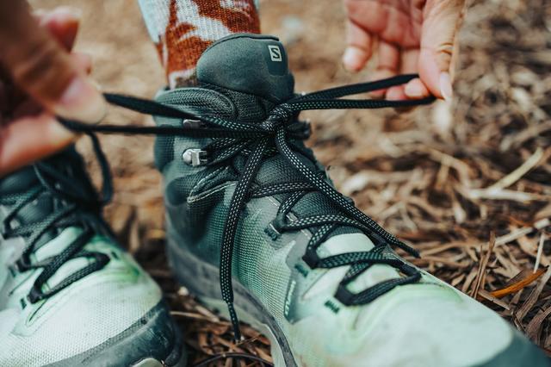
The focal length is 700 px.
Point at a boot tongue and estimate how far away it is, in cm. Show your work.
Pixel: (248, 66)
Edges: (201, 57), (292, 76)
Span in the image = √((292 − 201)² + (76 − 57)²) = 93 px
Physical span ≈ 7.5 cm
Distance from the camera = focal length × physical span / span in the image = 700 × 7.5 / 93 = 56.5 cm
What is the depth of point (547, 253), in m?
0.638
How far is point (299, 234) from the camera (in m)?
0.537
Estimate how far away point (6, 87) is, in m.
0.499
